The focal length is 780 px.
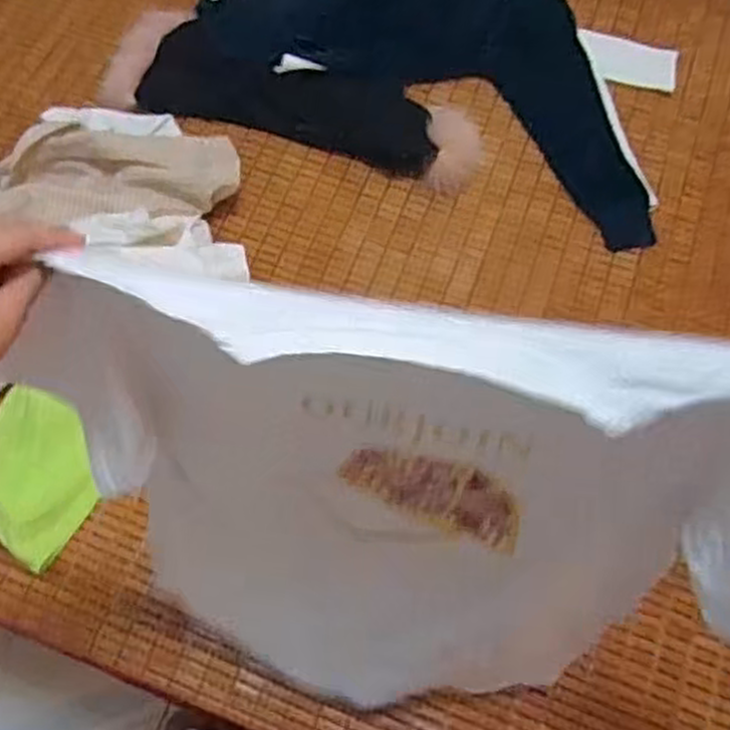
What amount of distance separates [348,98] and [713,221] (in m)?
0.54

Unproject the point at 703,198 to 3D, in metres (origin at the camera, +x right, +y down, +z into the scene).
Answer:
(0.469, -0.232, 1.149)

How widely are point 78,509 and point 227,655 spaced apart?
0.24 m

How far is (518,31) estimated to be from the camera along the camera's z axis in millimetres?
1245

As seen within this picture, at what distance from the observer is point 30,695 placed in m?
1.29

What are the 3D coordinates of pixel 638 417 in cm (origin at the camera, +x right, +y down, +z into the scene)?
(12.8, 2.5, 38.2)

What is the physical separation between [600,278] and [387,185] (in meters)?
0.32

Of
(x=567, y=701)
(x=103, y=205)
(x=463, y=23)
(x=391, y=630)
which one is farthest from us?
(x=463, y=23)

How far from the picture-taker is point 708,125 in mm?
1218

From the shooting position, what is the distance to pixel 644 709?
33.66 inches

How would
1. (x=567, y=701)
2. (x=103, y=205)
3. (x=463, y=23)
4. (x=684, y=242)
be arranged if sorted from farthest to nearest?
(x=463, y=23), (x=684, y=242), (x=103, y=205), (x=567, y=701)

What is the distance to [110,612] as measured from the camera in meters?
0.85

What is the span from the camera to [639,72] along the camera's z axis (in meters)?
1.23

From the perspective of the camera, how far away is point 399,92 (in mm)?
1149

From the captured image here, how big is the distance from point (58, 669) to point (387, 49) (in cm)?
116.9

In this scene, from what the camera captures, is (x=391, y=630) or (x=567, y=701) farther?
(x=567, y=701)

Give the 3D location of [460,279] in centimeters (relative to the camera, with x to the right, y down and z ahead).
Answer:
(12.5, -11.4, 106.6)

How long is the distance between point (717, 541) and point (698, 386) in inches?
6.10

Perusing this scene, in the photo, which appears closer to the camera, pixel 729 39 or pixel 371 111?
pixel 371 111

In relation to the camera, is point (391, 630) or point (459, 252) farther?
point (459, 252)

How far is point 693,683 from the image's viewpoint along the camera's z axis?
872mm

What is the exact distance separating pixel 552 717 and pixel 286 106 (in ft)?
2.88

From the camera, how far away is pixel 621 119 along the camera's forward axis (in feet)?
3.93
